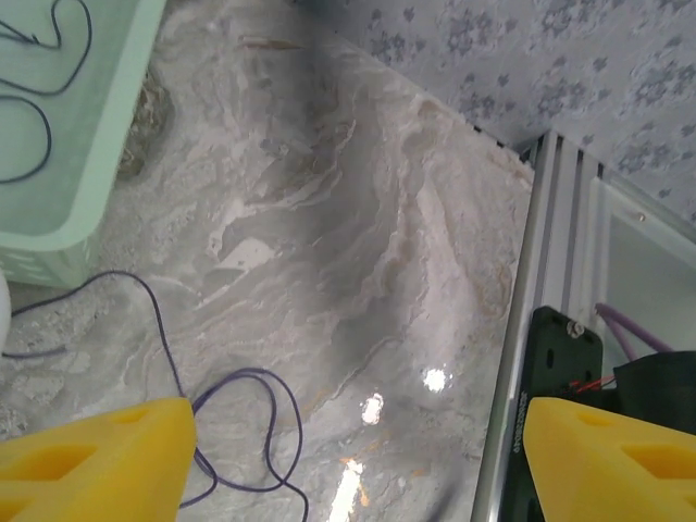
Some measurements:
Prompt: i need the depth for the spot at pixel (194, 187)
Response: 27.5 centimeters

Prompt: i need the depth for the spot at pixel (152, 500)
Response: 7.6 centimeters

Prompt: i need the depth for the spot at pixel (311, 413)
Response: 25.3 centimeters

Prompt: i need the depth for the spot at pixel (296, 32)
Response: 36.1 centimeters

